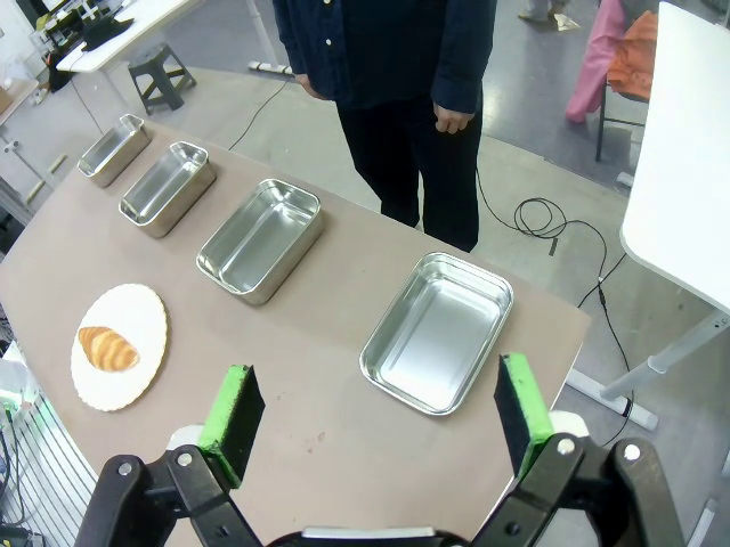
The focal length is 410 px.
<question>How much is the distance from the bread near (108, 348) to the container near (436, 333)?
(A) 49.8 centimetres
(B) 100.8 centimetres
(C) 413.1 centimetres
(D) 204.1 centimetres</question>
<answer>(A)</answer>
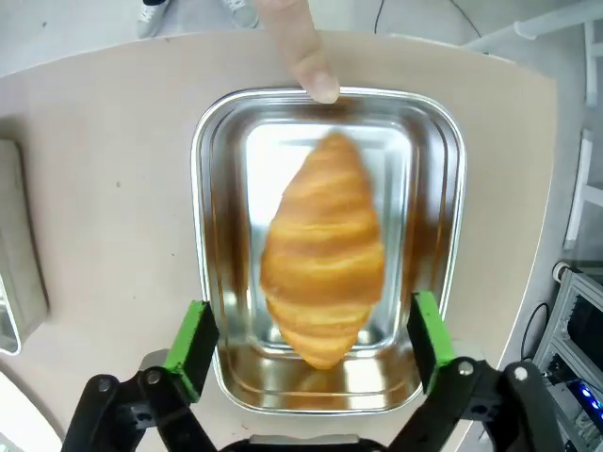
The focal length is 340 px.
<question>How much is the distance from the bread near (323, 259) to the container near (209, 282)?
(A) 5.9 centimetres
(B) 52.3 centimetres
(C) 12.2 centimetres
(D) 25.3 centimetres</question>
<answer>(A)</answer>
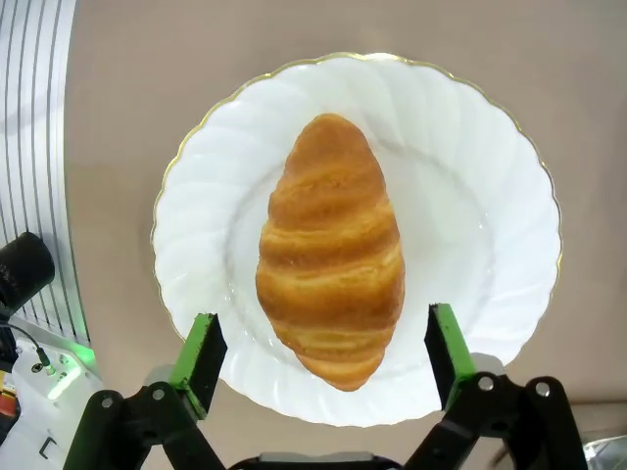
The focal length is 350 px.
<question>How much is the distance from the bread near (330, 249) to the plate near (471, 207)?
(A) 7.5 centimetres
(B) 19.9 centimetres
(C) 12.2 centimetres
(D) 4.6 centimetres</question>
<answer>(A)</answer>
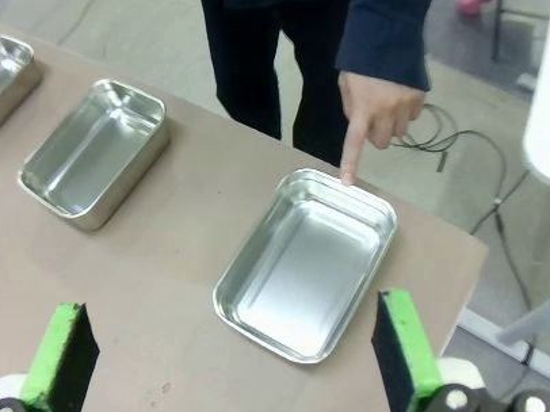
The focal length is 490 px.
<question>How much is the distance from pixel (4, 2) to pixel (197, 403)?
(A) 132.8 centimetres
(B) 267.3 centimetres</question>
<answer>(B)</answer>
